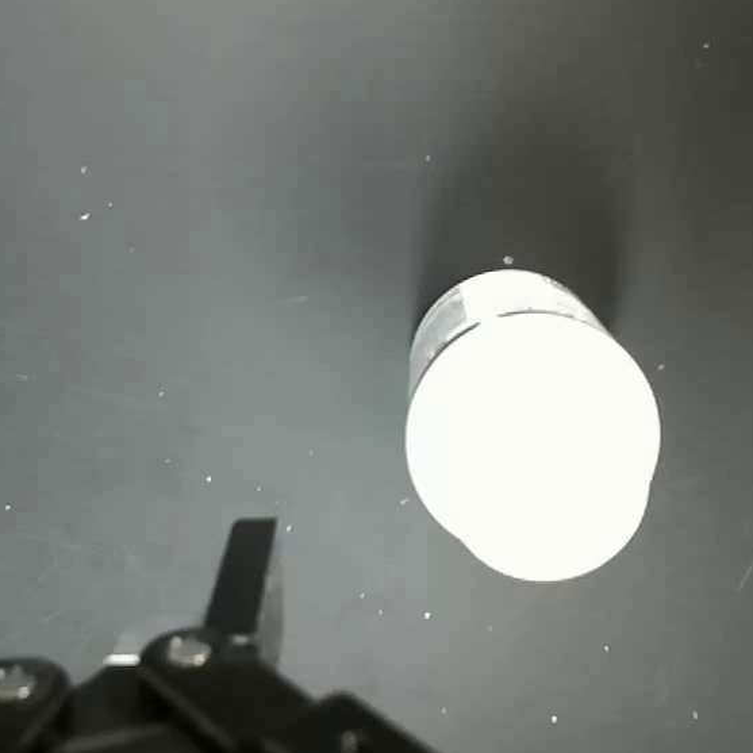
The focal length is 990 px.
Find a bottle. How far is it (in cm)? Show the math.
Position in the image: (533, 423)
Endpoints: (434, 518), (614, 338)
Size in pixels = √((614 - 434)² + (518 - 338)²) = 255 px
Actual size ≈ 5.5 cm
Depth = focal length · actual size / size in pixels = 990 · 5.5 / 255 = 21.4 cm
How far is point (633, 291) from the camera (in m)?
0.284
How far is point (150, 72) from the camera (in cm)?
27.0
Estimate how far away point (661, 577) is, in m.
0.313
